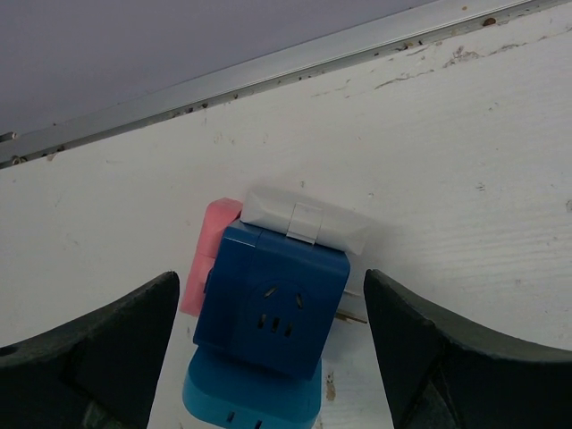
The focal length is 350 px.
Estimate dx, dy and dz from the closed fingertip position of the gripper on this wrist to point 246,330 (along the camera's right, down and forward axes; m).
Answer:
(-0.012, 0.026, 0.006)

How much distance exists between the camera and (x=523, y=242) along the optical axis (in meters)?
0.187

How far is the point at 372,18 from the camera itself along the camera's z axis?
0.233 meters

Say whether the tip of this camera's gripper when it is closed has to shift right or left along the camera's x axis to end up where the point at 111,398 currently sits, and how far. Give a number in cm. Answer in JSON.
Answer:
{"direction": "left", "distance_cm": 3.9}

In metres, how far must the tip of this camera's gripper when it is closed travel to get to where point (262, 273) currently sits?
0.005

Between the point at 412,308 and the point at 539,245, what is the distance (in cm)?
13.1

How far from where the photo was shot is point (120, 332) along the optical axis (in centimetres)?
9.5

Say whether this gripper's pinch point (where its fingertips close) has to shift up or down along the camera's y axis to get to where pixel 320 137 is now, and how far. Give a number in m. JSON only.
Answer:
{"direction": "up", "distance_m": 0.077}

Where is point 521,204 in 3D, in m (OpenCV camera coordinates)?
(0.126, -0.007, 0.189)

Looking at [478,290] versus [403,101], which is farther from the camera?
[403,101]

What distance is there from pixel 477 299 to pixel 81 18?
290 millimetres

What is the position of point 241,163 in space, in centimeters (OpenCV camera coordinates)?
(-3.5, -3.8, 24.4)

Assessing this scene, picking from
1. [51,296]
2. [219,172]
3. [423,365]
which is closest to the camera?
[423,365]

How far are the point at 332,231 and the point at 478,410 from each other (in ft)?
0.349

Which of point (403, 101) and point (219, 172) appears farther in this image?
point (219, 172)

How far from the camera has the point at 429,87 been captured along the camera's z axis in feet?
0.697

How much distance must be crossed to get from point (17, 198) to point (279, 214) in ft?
0.911

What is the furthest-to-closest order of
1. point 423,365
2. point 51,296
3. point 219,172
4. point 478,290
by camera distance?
point 51,296 → point 219,172 → point 478,290 → point 423,365

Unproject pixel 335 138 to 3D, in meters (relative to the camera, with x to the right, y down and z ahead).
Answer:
(0.028, -0.051, 0.226)

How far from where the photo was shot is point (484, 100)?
20.2 centimetres

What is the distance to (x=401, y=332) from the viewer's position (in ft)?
0.340

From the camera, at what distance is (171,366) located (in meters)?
0.240

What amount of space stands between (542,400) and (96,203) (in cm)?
30.2

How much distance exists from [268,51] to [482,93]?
0.484 feet

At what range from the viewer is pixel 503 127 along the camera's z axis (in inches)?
7.76

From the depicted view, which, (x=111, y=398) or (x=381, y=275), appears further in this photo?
(x=381, y=275)

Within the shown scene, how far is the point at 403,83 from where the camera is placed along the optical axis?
0.713 ft
